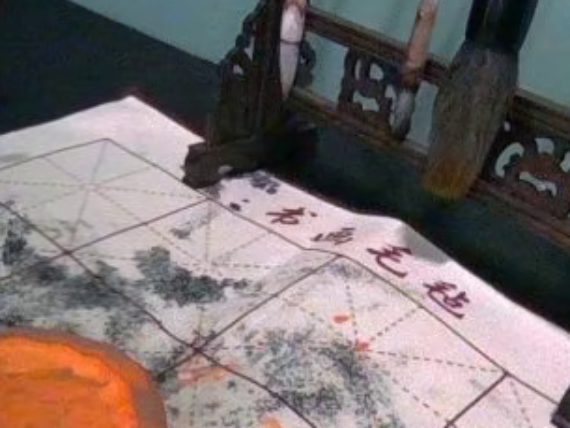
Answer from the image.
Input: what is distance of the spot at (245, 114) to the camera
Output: About 447 mm.
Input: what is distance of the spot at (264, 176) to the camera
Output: About 466 mm.
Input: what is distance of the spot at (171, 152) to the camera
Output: About 480 mm.
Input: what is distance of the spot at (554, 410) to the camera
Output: About 310 mm.
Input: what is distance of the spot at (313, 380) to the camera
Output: About 297 mm.
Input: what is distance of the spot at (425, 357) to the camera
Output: About 323 mm.
